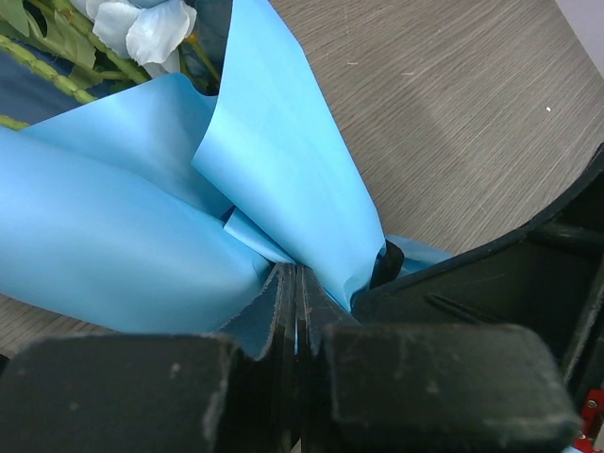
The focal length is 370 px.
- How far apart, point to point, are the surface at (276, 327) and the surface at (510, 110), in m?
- approximately 0.316 m
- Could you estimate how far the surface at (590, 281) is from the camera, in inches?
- approximately 4.3 in
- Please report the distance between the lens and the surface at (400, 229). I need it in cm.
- approximately 24.1 cm
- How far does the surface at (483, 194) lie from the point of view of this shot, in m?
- approximately 0.278 m
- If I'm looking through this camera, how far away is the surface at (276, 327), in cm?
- approximately 8.3 cm
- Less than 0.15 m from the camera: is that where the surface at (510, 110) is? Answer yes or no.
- no
